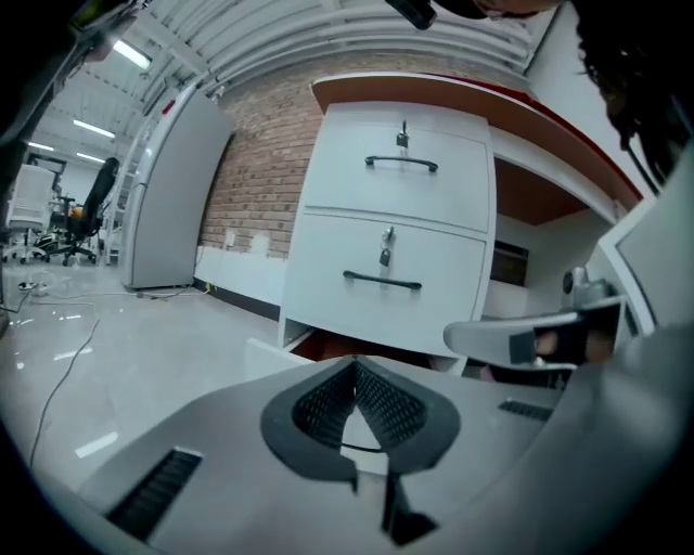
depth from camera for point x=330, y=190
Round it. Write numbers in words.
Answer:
Ten inches.
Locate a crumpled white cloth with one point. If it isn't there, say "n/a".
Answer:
n/a
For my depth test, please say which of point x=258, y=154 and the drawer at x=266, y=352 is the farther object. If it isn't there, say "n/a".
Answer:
Point x=258, y=154.
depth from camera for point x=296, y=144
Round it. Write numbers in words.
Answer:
Thirty-five inches.
